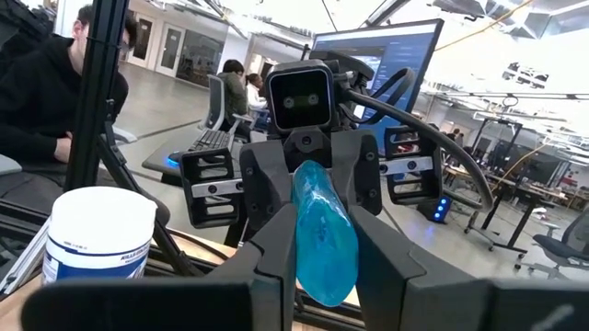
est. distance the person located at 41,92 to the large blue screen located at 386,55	1.07 m
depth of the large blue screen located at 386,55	0.90 m
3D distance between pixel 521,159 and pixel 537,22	1.89 m
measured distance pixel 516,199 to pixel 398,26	5.01 m
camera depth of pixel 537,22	3.56 m
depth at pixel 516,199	4.65 m
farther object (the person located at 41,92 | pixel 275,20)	pixel 275,20
